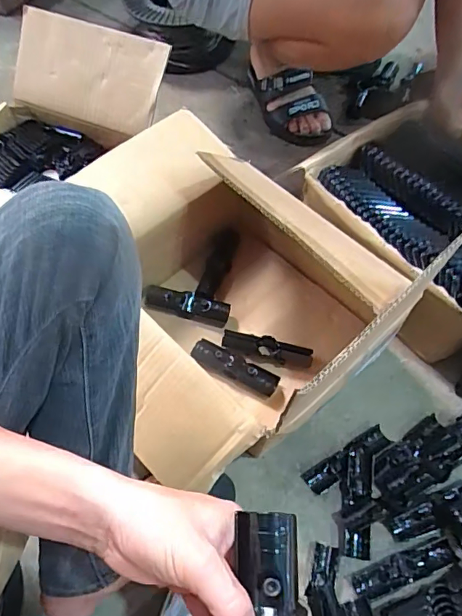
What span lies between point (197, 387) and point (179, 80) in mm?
801

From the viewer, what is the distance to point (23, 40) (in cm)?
81.5

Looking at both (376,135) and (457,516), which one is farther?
(376,135)

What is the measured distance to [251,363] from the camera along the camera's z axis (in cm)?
68.6

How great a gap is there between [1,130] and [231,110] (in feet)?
1.511

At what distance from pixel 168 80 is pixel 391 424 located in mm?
862

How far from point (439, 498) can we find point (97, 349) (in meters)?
0.486

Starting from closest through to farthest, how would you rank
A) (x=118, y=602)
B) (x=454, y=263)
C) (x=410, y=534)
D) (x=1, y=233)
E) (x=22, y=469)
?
1. (x=22, y=469)
2. (x=1, y=233)
3. (x=118, y=602)
4. (x=410, y=534)
5. (x=454, y=263)

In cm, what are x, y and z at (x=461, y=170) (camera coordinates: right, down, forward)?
(35.1, -20.9, 79.7)

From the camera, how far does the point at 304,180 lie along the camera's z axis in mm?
731

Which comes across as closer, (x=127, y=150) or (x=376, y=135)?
(x=127, y=150)

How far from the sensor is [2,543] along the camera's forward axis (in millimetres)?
464

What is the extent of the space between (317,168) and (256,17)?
0.766ft

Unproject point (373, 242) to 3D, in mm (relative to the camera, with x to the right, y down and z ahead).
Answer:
(187, -84, 666)

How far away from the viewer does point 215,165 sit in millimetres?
611

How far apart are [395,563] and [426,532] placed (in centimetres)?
5.5

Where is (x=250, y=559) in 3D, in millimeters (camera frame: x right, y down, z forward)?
(11, 154, 279)

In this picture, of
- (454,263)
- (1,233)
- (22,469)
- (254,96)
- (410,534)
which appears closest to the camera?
(22,469)

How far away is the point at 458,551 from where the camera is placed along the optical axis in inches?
22.74

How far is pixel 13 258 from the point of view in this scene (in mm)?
332

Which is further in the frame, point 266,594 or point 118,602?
point 118,602

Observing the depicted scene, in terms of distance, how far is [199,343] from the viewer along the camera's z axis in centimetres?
69.8

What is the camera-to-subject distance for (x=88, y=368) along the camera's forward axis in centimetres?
37.2
